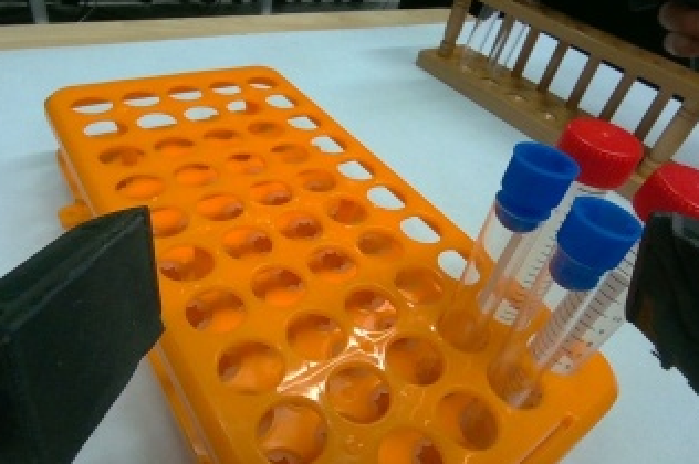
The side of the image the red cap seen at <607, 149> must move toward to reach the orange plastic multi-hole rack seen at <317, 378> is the left.
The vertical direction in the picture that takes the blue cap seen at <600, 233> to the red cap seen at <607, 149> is up.
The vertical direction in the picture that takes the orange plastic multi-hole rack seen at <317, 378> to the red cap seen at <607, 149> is up.
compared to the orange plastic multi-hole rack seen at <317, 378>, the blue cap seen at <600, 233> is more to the right in this shot.
